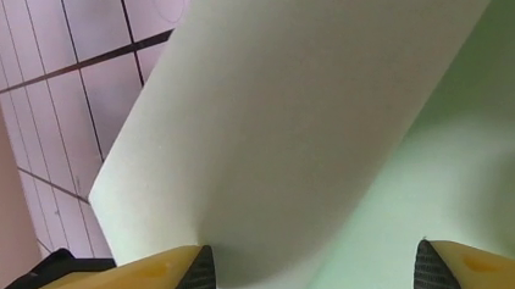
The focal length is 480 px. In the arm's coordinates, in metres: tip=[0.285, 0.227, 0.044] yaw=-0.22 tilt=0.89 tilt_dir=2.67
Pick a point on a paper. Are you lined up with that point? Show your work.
Paper: at (403, 37)
Where the gripper would land if lowered vertically: (420, 211)
Offset right in the picture ≈ 0.008 m (as if seen from straight overhead; perspective puts the point's pixel left of the landing spot)
Offset up in the picture ≈ 0.044 m
Picture right, in the arm's axes = (cos(yaw), sin(yaw)) = (cos(-0.22), sin(-0.22)) = (0.976, -0.218)
Picture up, in the arm's axes = (-sin(yaw), cos(yaw)) = (0.218, 0.976)
Move = offset right · picture right + offset up · picture up = 0.008 · (0.976, -0.218) + 0.044 · (0.218, 0.976) = (0.017, 0.041) m
Target = tip + move = (0.285, 0.227) + (0.017, 0.041) = (0.302, 0.268) m
Distance to move = √(0.017² + 0.041²) = 0.044 m
Lined up (within 0.02 m)? 0.044 ≥ 0.02, so no
